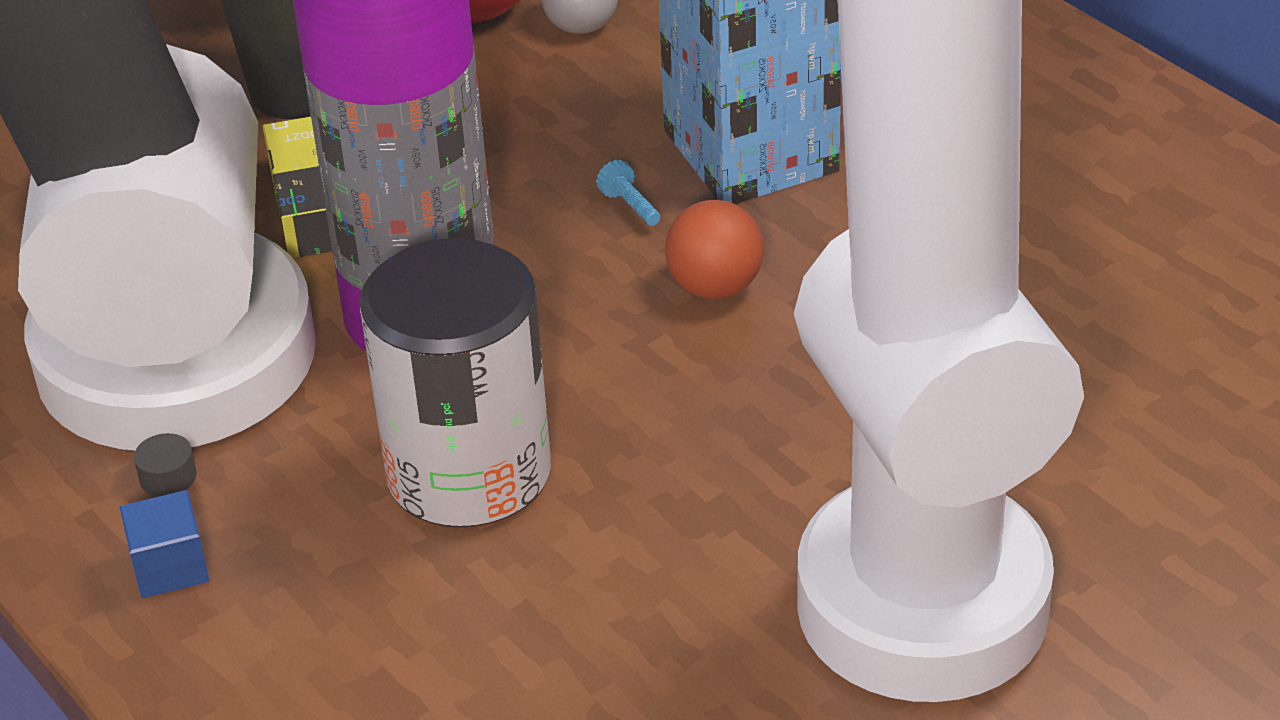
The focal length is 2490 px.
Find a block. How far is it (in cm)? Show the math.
Location: (164, 544)
Edges: (153, 498), (175, 589)
Size in pixels = √((175 - 153)² + (589 - 498)²) = 94 px
Physical size ≈ 4.0 cm
Distance from the camera = focal length · physical size / size in pixels = 2490 · 4.0 / 94 = 106.0 cm
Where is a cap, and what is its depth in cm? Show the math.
Location: (165, 464)
Edges: (137, 470), (192, 457)
Size in pixels = √((192 - 137)² + (470 - 457)²) = 57 px
Physical size ≈ 2.5 cm
Distance from the camera = focal length · physical size / size in pixels = 2490 · 2.5 / 57 = 109.2 cm
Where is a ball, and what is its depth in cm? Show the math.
Location: (714, 249)
Edges: (665, 249), (763, 249)
Size in pixels = 763 - 665 = 98 px
Physical size ≈ 4.6 cm
Distance from the camera = focal length · physical size / size in pixels = 2490 · 4.6 / 98 = 116.9 cm
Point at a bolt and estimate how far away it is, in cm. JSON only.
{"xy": [621, 185], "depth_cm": 125.0}
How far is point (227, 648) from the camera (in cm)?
104.6
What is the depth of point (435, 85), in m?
1.078
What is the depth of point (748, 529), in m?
1.086
